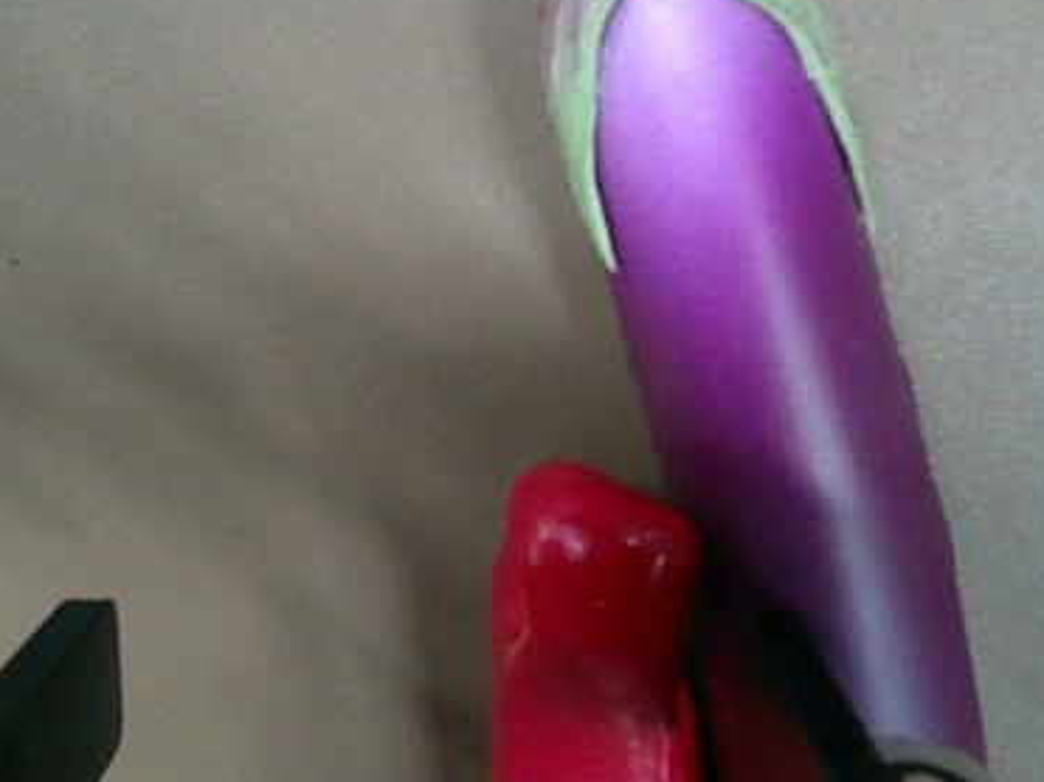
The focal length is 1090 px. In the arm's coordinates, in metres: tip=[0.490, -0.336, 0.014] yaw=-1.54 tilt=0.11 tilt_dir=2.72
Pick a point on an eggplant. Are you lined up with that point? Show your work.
Eggplant: pixel (775, 338)
Spot straight below the gripper: (446, 607)
Gap right in the picture: about 0.045 m
Gap up in the picture: about 0.059 m
Picture right, in the arm's axes = (cos(yaw), sin(yaw)) = (cos(-1.54), sin(-1.54)) = (0.031, -1.000)
Picture up, in the arm's axes = (-sin(yaw), cos(yaw)) = (1.000, 0.031)
Move = gap right * picture right + gap up * picture up = 0.045 * (0.031, -1.000) + 0.059 * (1.000, 0.031) = (0.060, -0.043) m
Goal = tip + move = (0.490, -0.336) + (0.060, -0.043) = (0.550, -0.379) m
Distance to move = sqrt(0.060^2 + (-0.043)^2) = 0.074 m
Lined up (within 0.02 m)? 0.074 >= 0.02, so no
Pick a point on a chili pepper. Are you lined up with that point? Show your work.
Chili pepper: pixel (592, 715)
Spot straight below the gripper: (446, 607)
Gap right in the picture: about 0.023 m
Gap up in the picture: about 0.011 m, ignoring height (the point only appears below the landing spot because of the viewpoint)
Picture right, in the arm's axes = (cos(yaw), sin(yaw)) = (cos(-1.54), sin(-1.54)) = (0.031, -1.000)
Picture up, in the arm's axes = (-sin(yaw), cos(yaw)) = (1.000, 0.031)
Move = gap right * picture right + gap up * picture up = 0.023 * (0.031, -1.000) + 0.011 * (1.000, 0.031) = (0.012, -0.023) m
Goal = tip + move = (0.490, -0.336) + (0.012, -0.023) = (0.502, -0.359) m
Distance to move = sqrt(0.012^2 + (-0.023)^2) = 0.026 m
Lined up (within 0.02 m)? 0.026 >= 0.02, so no
